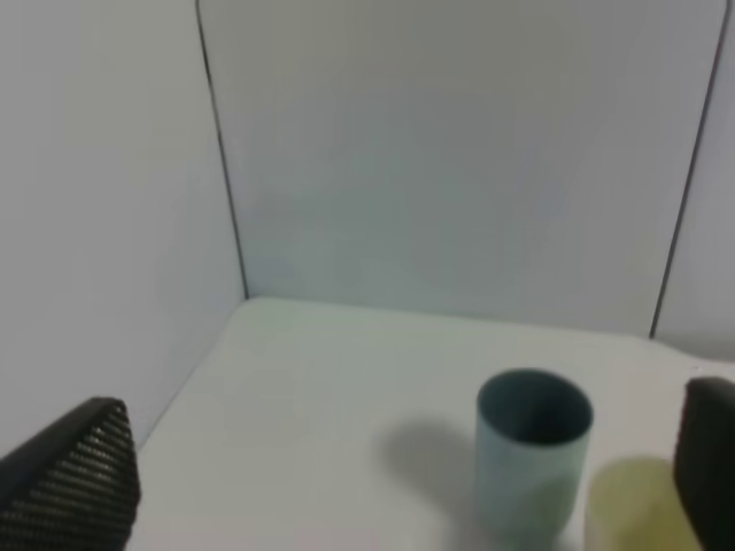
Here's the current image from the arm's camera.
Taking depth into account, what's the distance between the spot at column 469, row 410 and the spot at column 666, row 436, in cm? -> 15.8
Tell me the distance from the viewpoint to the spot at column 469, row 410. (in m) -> 0.592
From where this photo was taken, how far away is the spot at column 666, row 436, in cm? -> 56.8
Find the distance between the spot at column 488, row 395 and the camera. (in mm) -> 461
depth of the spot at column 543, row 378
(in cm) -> 46.6
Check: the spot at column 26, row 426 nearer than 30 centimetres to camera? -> No.
